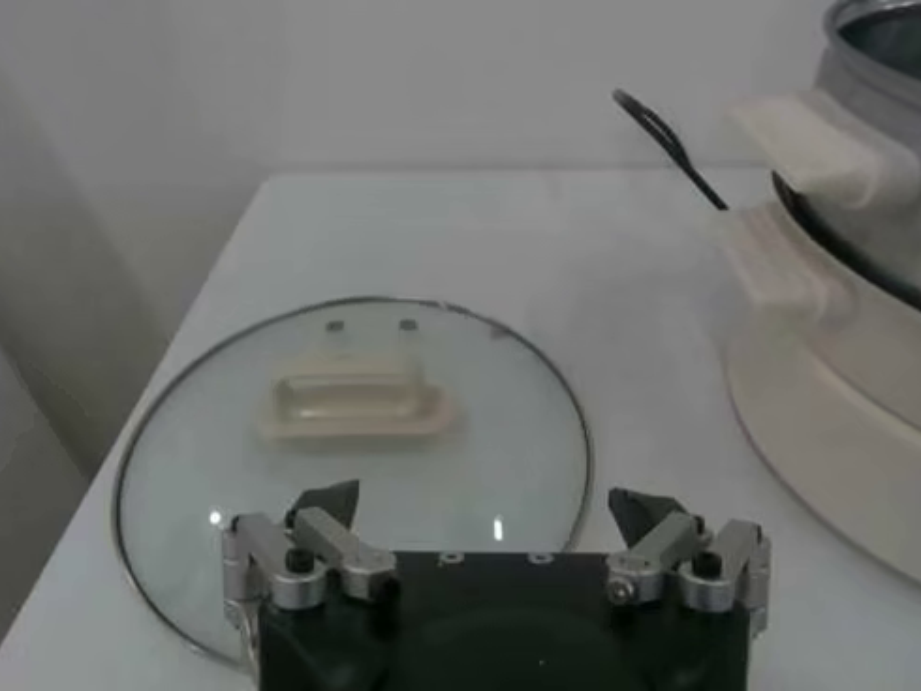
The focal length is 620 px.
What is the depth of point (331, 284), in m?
0.500
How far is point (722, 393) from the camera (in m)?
0.406
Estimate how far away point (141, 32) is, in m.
0.565
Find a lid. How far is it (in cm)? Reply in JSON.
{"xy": [397, 395], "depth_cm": 35.0}
